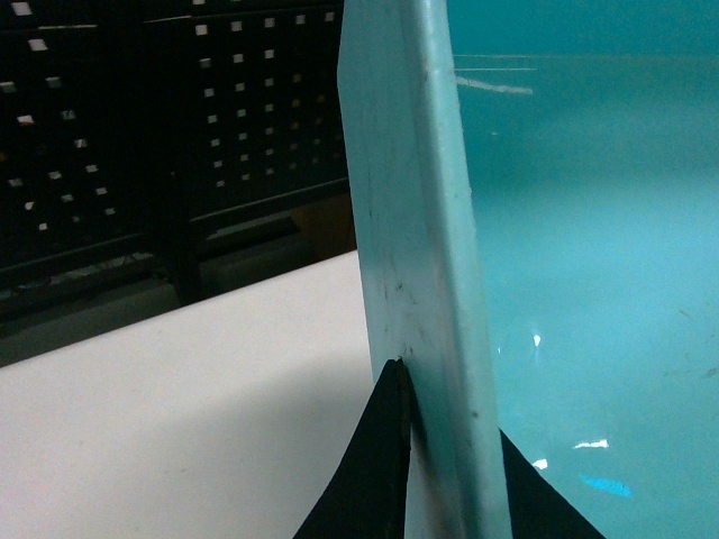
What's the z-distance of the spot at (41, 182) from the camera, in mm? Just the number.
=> 498
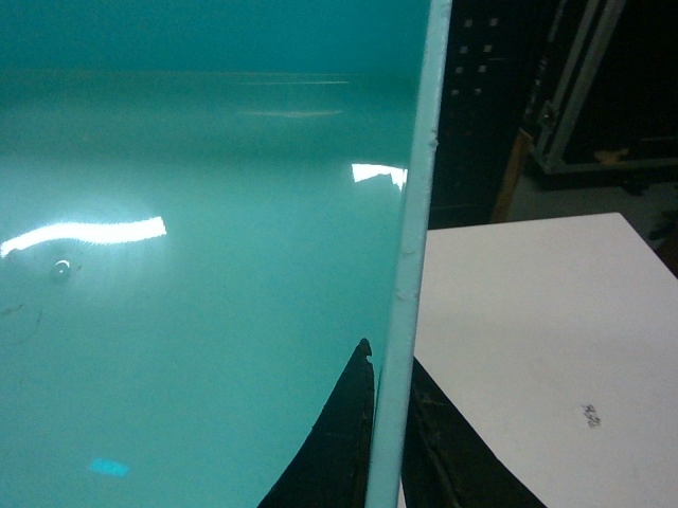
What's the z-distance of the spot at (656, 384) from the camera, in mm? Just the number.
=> 370
